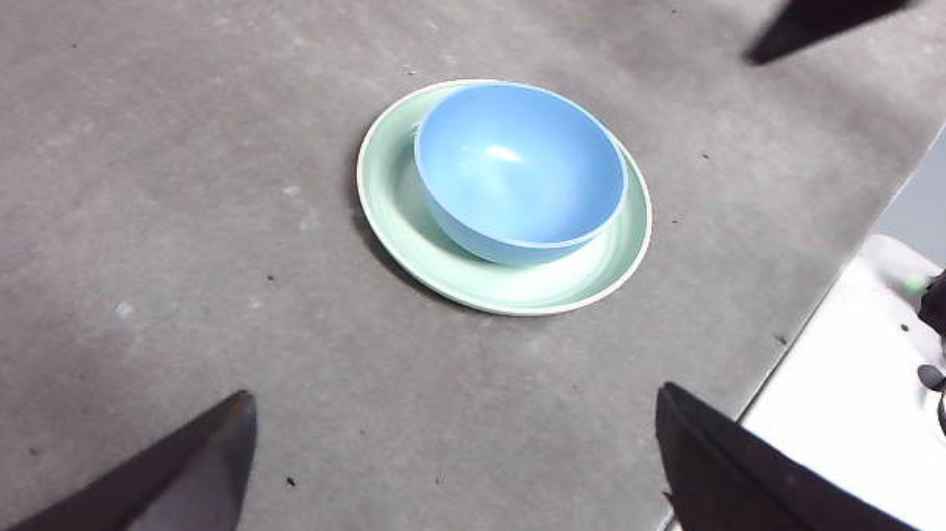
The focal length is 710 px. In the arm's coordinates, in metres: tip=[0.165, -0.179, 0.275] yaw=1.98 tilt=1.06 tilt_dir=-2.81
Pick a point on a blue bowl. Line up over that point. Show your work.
Blue bowl: at (518, 172)
Spot straight below the gripper: below the picture
Offset right in the picture ~ 0.074 m
Offset up in the picture ~ 0.306 m
Picture right, in the arm's axes = (cos(yaw), sin(yaw)) = (cos(1.98), sin(1.98)) = (-0.398, 0.917)
Picture up, in the arm's axes = (-sin(yaw), cos(yaw)) = (-0.917, -0.398)
Move = offset right * picture right + offset up * picture up = 0.074 * (-0.398, 0.917) + 0.306 * (-0.917, -0.398) = (-0.310, -0.054) m
New position = tip + move = (0.165, -0.179) + (-0.310, -0.054) = (-0.145, -0.233) m
Length of the move = sqrt((-0.310)**2 + (-0.054)**2) = 0.315 m
Already lined up (within 0.02 m)? 0.315 >= 0.02, so no
